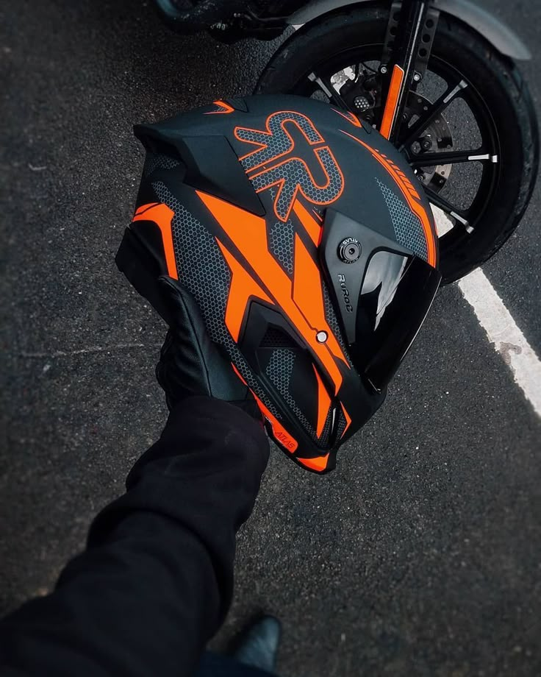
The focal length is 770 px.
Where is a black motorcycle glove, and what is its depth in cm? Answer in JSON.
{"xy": [195, 358], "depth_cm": 70.0}
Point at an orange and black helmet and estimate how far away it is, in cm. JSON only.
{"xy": [290, 255], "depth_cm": 68.6}
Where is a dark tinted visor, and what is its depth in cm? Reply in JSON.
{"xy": [391, 312], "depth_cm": 71.0}
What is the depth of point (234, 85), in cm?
94.0
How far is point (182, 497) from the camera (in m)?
0.60
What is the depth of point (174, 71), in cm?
91.4
